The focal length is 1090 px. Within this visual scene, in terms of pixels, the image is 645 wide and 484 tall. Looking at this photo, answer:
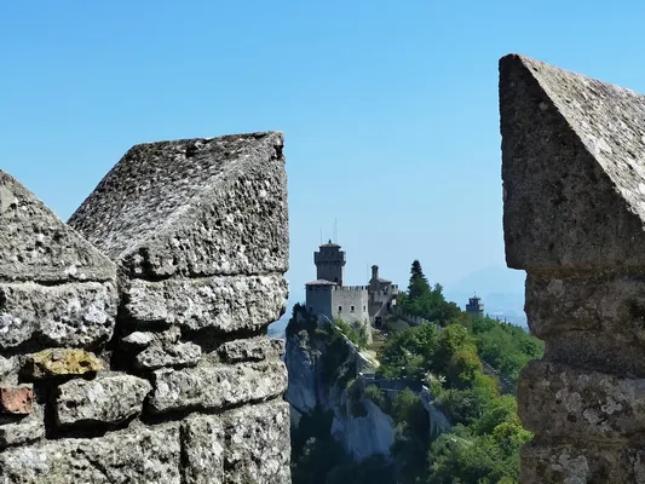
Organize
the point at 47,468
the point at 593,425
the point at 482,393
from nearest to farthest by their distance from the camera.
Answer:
the point at 47,468, the point at 593,425, the point at 482,393

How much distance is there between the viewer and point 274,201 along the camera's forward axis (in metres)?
3.32

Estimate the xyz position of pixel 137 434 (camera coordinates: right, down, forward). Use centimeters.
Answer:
(-47, 49, 272)

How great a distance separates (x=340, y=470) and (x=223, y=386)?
71.3 m

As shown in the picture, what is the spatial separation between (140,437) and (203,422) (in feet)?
0.88

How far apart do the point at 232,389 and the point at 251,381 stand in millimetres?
105

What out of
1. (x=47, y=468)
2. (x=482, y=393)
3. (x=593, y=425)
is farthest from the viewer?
(x=482, y=393)

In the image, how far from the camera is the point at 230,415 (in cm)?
306

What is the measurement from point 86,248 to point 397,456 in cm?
6683

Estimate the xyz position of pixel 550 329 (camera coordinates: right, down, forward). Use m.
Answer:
(0.66, 0.25, 3.14)

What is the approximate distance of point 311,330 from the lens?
3117 inches

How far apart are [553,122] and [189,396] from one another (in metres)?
1.31

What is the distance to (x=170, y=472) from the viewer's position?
281cm

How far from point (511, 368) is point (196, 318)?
7246 centimetres

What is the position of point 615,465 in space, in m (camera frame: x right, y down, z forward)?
(0.79, 0.60, 2.93)

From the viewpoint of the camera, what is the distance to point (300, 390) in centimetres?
7937

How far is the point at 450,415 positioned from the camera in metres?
65.1

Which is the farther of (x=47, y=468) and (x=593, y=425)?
(x=593, y=425)

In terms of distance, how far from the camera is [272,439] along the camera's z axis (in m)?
3.20

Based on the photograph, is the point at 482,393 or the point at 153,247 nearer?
the point at 153,247

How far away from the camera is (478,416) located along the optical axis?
214ft

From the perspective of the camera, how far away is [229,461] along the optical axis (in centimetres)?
304
